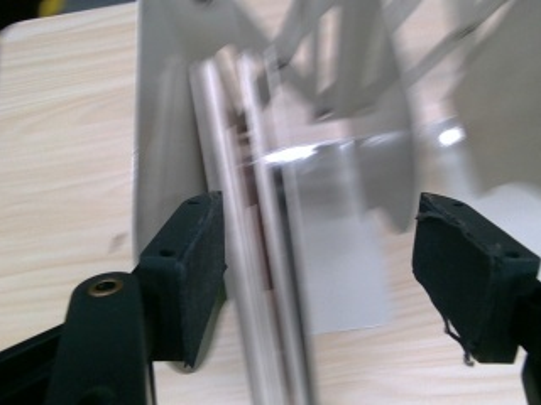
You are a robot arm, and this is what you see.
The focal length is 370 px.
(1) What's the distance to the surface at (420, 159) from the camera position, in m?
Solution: 0.266m
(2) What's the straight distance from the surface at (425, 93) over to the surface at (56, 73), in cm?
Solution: 31.0cm
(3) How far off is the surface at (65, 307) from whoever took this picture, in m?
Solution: 0.264m
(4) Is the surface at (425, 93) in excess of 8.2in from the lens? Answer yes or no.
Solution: yes
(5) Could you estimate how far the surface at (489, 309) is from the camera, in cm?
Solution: 7.1cm
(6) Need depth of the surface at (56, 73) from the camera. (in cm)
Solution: 32.3cm
